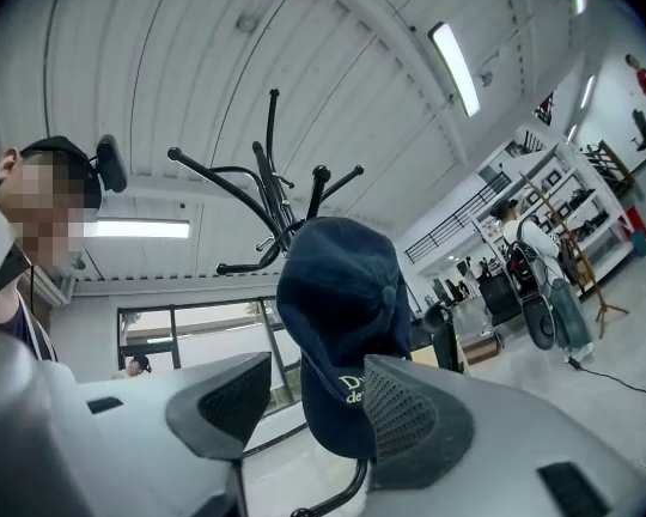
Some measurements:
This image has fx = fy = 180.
**Tell me how far it is between the surface at <281, 383> and the surface at <450, 242>. Measure in m. Answer in JSON.**
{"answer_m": 7.5}

**How far into the scene is the surface at <370, 218>, counting from the camera? Measure in m. Answer in JSON.**
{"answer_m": 3.1}

**What is the distance between the camera and the surface at <281, 383>? Measure in m. Answer in JSON.**
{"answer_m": 2.8}

**Could you estimate how far the surface at <450, 242> is from the camera? Measure in m. Answer in JSON.**
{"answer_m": 6.5}

**Given the surface at <337, 122> and the surface at <196, 350>, return the one closer to the camera. Answer in JSON.**
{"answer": "surface at <337, 122>"}

**What depth would a depth sensor at the camera report for the surface at <163, 342>? Measure in m. Answer in JSON.**
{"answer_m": 2.1}

